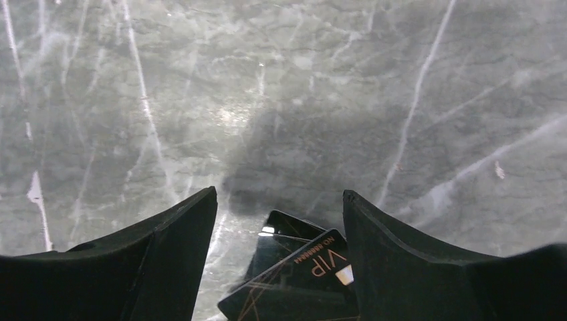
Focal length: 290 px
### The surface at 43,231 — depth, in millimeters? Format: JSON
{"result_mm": 182}

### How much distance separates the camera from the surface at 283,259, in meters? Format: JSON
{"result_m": 0.157}

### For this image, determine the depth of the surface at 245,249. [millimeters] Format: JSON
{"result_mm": 168}

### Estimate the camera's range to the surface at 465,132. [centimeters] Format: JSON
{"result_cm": 13.9}

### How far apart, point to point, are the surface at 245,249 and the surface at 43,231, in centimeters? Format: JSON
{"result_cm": 13.2}

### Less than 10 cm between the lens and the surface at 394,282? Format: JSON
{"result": true}

